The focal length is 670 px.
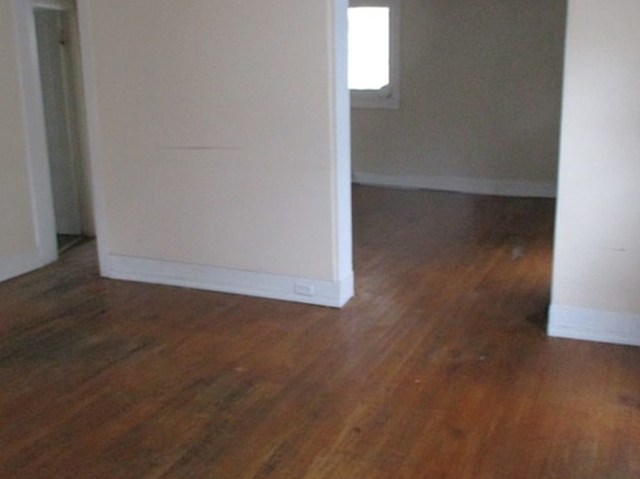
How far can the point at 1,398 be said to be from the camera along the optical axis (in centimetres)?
312

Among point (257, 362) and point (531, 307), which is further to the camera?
point (531, 307)

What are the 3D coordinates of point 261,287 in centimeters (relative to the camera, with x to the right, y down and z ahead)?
(-39, 31, 439)

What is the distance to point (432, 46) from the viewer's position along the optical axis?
295 inches

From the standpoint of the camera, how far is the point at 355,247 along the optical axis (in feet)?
18.2

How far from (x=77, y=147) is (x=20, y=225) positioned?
1183 mm

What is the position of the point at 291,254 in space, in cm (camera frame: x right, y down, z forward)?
(-18, 9, 425)

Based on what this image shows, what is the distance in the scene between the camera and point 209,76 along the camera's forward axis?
4202 millimetres

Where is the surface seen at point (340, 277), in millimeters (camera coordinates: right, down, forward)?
(128, 238, 4181)

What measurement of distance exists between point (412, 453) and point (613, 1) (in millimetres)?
2302

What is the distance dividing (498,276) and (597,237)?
127 cm

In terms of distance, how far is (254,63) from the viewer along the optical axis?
4050 millimetres

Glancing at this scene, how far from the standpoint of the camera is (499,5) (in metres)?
7.10

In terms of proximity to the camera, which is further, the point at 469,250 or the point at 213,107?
the point at 469,250

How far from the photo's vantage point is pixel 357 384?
3.22 metres

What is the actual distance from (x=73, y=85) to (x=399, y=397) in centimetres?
422

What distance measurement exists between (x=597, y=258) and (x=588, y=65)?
98 centimetres

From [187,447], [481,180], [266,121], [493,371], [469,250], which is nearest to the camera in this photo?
[187,447]

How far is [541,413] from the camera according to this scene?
2.94m

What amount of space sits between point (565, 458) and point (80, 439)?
1.93m

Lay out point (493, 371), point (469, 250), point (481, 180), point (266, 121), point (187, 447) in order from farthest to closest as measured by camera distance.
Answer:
point (481, 180) → point (469, 250) → point (266, 121) → point (493, 371) → point (187, 447)

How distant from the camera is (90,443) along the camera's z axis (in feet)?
9.01

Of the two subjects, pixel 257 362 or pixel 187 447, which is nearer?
pixel 187 447
